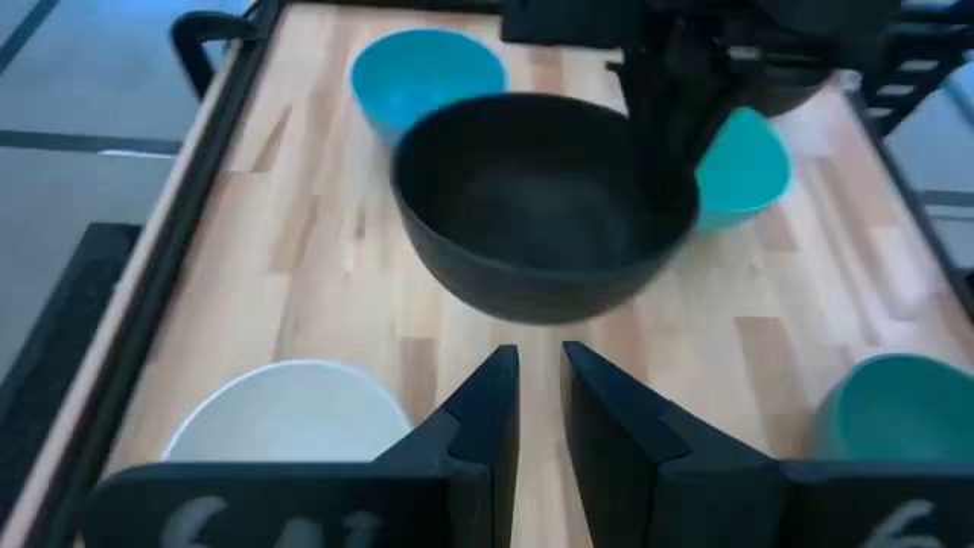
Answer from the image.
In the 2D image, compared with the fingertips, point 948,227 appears higher.
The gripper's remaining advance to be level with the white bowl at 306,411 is 19.0 cm.
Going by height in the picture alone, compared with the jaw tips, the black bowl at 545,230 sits higher.
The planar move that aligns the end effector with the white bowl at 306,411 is 13.8 cm to the left and 14.6 cm down.
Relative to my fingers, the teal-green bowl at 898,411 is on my right.
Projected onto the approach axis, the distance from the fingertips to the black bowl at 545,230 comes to 16.8 cm.
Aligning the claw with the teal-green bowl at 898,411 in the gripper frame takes 30.6 cm to the right and 17.1 cm down.
